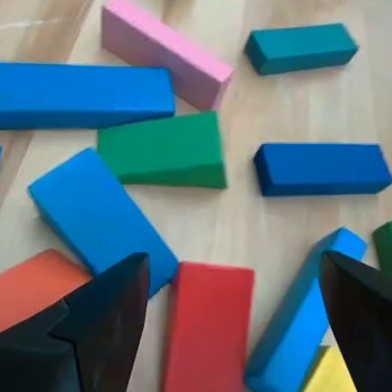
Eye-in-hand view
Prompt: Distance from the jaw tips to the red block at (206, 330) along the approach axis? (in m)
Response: 0.013 meters.

